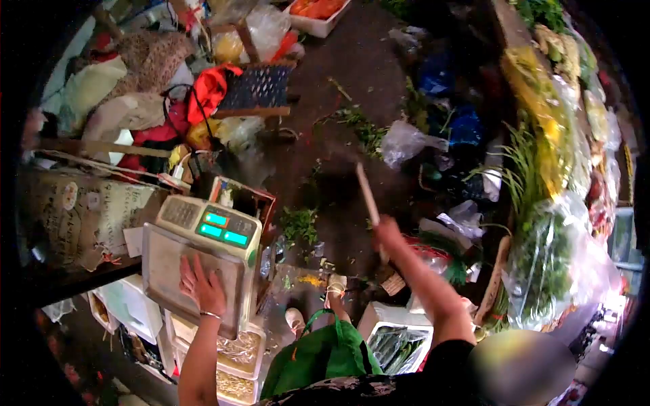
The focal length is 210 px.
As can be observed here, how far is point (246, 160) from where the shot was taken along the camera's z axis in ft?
2.861

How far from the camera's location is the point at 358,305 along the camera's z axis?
3.399 ft

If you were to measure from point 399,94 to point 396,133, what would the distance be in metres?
0.253

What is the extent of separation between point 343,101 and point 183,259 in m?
1.003

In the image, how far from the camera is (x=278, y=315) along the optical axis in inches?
40.65

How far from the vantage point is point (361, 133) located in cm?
101.0

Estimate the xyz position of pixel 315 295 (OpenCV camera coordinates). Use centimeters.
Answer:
(-9.8, 50.9, 107.2)

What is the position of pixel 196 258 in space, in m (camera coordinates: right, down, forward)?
(-0.325, 0.131, 0.406)

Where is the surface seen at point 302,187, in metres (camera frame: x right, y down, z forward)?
(-0.147, -0.079, 0.996)

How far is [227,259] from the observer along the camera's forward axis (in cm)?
43.4

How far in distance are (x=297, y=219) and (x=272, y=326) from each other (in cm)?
66.4

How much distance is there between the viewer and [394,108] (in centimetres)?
98.6

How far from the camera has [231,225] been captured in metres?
0.475

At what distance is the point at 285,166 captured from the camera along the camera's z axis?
96.0 cm

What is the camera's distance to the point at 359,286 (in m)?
1.033

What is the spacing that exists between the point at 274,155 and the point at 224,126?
0.939 feet
